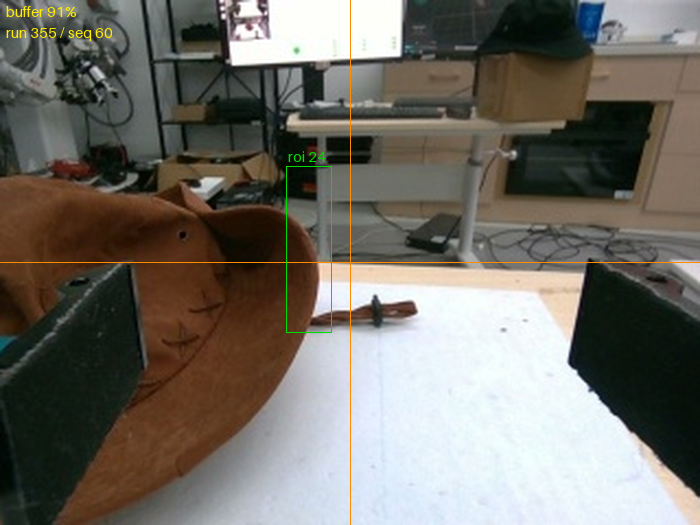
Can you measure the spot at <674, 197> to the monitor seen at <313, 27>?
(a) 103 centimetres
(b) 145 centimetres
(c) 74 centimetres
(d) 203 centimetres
d
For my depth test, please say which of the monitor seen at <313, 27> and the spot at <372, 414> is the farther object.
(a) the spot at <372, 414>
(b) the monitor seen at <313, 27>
b
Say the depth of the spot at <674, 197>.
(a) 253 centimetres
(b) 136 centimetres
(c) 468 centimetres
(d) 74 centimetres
a
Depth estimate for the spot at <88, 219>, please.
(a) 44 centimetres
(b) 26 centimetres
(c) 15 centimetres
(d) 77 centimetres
b
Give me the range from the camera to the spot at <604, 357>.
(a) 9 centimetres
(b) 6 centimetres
a
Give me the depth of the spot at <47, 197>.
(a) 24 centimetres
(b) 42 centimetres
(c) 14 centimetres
a
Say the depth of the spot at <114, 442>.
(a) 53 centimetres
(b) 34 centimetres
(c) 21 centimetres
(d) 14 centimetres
c
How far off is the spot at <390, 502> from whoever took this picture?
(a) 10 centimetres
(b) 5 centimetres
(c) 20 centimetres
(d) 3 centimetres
c
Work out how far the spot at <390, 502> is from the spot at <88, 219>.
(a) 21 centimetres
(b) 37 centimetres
a
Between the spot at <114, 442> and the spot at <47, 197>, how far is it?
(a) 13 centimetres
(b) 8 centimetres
a
